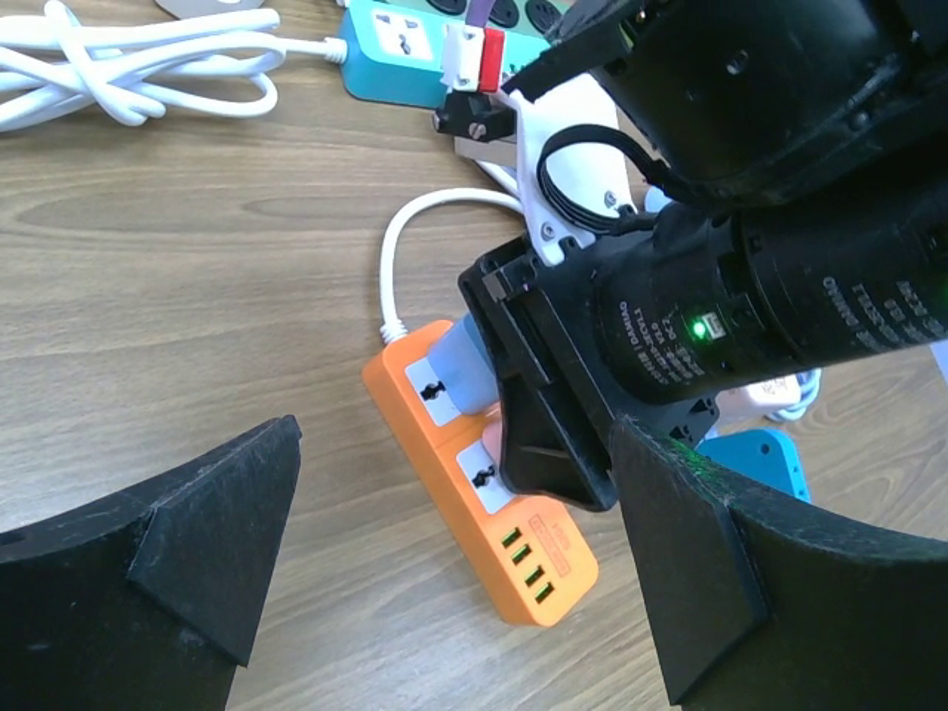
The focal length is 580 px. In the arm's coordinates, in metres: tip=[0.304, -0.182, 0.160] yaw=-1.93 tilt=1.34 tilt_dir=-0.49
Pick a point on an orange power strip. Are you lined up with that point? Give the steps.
Orange power strip: at (525, 547)
Going straight down, the gripper lands at: (317, 514)
Gap right in the image ≈ 0.095 m
Gap up in the image ≈ -0.014 m
Image right, in the arm's axes = (cos(yaw), sin(yaw)) = (cos(-1.93), sin(-1.93)) = (-0.352, -0.936)
Image up, in the arm's axes = (-sin(yaw), cos(yaw)) = (0.936, -0.352)
Move = gap right * image right + gap up * image up = 0.095 * (-0.352, -0.936) + (-0.014) * (0.936, -0.352) = (-0.047, -0.084) m
Target = tip + move = (0.304, -0.182) + (-0.047, -0.084) = (0.257, -0.266) m
Distance to move = sqrt((-0.047)^2 + (-0.084)^2) = 0.096 m
Lined up (within 0.02 m)? 0.096 >= 0.02, so no
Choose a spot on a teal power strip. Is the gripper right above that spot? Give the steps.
Teal power strip: at (393, 62)
Going straight down, the gripper lands at: (317, 514)
Gap right in the image ≈ 0.006 m
Gap up in the image ≈ 0.257 m
Image right, in the arm's axes = (cos(yaw), sin(yaw)) = (cos(-1.93), sin(-1.93)) = (-0.352, -0.936)
Image up, in the arm's axes = (-sin(yaw), cos(yaw)) = (0.936, -0.352)
Move = gap right * image right + gap up * image up = 0.006 * (-0.352, -0.936) + 0.257 * (0.936, -0.352) = (0.238, -0.096) m
Target = tip + move = (0.304, -0.182) + (0.238, -0.096) = (0.542, -0.278) m
Distance to move = sqrt(0.238^2 + (-0.096)^2) = 0.257 m
Lined up (within 0.02 m)? 0.257 >= 0.02, so no
